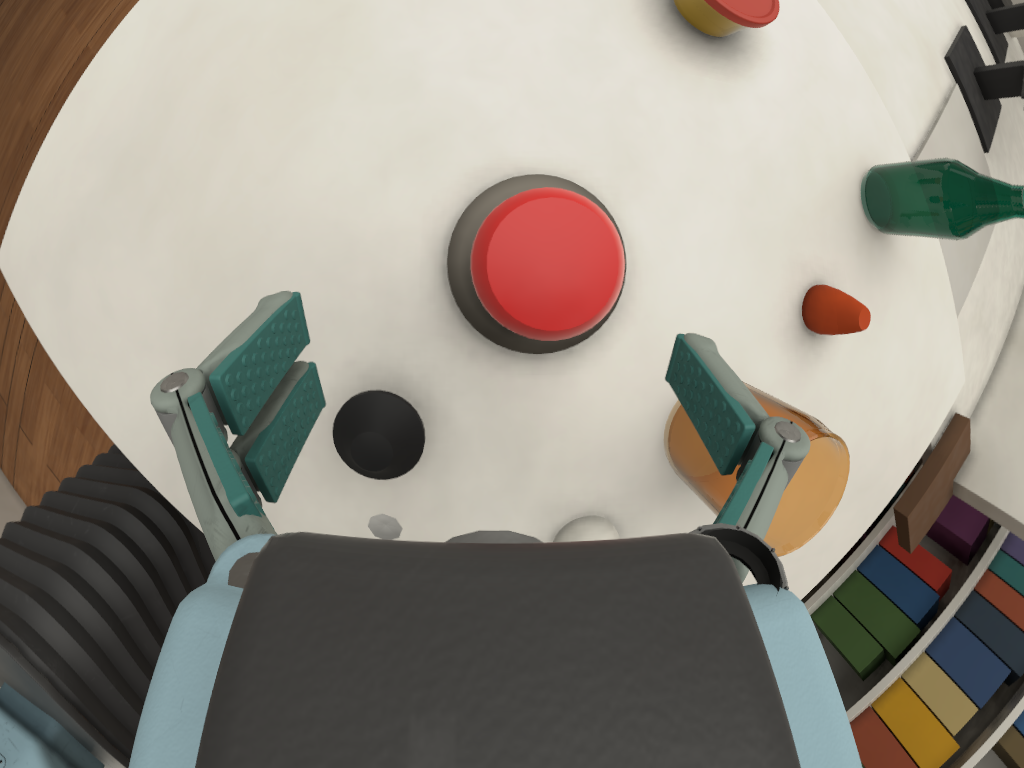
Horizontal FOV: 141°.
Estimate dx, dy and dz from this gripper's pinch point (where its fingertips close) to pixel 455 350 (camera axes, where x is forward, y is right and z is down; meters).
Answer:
(0.138, -0.031, -0.011)

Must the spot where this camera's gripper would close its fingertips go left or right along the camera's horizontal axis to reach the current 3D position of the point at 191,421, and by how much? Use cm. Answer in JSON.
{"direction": "left", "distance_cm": 5.7}

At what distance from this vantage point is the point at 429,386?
275 mm

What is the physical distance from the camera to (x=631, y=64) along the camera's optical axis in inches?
8.89

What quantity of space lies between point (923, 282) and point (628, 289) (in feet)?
1.33

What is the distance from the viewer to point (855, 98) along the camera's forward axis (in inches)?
9.50

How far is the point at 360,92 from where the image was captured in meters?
0.21

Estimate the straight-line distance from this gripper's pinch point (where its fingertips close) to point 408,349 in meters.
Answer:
0.15

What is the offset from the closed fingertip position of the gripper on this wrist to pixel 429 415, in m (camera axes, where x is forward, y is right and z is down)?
(0.148, -0.050, 0.032)

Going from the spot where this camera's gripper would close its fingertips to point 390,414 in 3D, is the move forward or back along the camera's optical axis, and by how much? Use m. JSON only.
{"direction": "forward", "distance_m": 0.091}

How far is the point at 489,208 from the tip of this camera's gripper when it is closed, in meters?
0.14

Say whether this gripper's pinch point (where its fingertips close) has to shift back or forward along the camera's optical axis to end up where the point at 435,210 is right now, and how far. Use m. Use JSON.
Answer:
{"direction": "forward", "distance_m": 0.111}

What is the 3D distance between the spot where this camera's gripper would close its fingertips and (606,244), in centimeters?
11.8

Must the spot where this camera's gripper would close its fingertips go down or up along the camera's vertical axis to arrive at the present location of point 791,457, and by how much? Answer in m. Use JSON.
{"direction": "down", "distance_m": 0.028}

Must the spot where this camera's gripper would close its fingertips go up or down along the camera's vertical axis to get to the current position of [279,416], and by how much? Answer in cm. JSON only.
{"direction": "down", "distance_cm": 2.0}

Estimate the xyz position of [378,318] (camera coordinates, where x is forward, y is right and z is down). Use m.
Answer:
(0.258, -0.086, -0.042)

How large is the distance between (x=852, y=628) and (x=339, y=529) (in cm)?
144.1

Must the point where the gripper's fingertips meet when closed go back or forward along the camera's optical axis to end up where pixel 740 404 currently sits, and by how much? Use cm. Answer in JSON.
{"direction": "back", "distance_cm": 3.4}

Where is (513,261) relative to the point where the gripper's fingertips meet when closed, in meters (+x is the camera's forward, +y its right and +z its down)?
(0.077, 0.007, -0.053)

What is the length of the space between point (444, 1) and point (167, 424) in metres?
0.30
